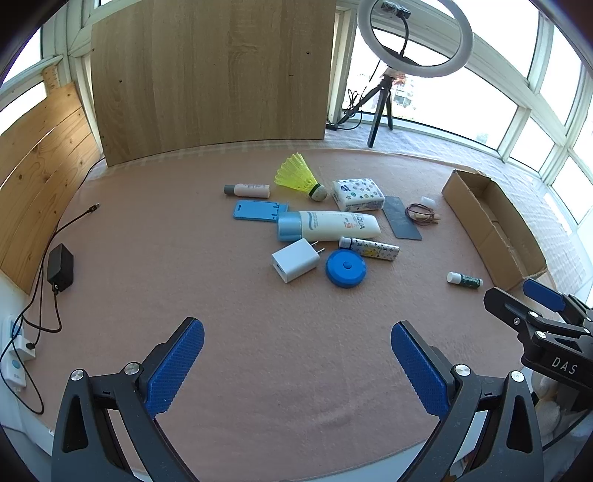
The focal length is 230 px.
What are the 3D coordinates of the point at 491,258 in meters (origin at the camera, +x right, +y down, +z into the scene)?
(0.332, 0.009, 0.288)

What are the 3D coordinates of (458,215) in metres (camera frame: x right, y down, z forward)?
(0.315, -0.073, 0.364)

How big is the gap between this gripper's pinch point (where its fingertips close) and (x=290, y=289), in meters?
0.133

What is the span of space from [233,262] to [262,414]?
0.590 feet

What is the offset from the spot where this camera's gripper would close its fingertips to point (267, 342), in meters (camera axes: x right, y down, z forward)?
(-0.032, 0.058, 0.094)

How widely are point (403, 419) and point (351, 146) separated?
519 millimetres

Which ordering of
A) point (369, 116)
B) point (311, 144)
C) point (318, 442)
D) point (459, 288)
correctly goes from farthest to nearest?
point (369, 116) → point (311, 144) → point (459, 288) → point (318, 442)

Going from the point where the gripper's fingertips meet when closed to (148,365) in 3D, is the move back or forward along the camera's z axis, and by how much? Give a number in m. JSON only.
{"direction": "back", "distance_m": 0.067}

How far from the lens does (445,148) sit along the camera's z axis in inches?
22.96

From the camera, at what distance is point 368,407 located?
0.616ft

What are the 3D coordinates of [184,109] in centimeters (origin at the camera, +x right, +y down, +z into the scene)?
(-23.9, -30.4, 36.9)

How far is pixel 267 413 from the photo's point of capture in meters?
0.181

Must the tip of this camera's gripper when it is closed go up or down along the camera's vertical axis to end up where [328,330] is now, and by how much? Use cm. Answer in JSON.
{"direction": "down", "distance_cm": 4.9}

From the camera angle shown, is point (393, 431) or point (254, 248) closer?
point (393, 431)

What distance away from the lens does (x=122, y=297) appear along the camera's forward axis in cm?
23.0

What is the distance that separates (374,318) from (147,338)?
0.872ft

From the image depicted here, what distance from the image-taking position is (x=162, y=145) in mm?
412

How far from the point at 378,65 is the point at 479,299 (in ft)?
1.795

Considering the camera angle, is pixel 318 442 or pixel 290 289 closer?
pixel 318 442

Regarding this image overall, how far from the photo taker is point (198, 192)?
34.8 cm

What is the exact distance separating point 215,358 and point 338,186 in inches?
11.36

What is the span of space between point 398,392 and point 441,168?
534 millimetres

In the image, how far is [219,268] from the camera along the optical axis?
0.887ft

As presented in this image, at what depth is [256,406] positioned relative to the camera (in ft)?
0.607

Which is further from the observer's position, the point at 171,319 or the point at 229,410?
the point at 171,319

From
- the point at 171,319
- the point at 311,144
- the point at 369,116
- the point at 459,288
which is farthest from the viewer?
the point at 369,116

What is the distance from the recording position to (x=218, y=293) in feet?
0.825
